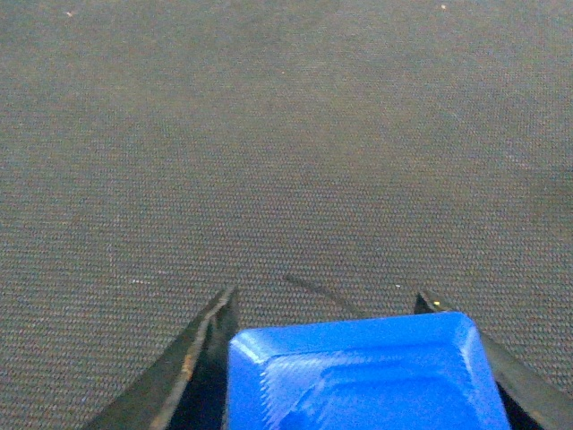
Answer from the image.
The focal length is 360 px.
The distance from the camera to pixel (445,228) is 15.6cm.
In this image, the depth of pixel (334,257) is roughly 15.0cm.
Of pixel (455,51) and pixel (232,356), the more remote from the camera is pixel (455,51).
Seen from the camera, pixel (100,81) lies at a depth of 22.3cm.
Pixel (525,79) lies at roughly 21.4cm from the camera.
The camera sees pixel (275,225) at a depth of 15.9cm.
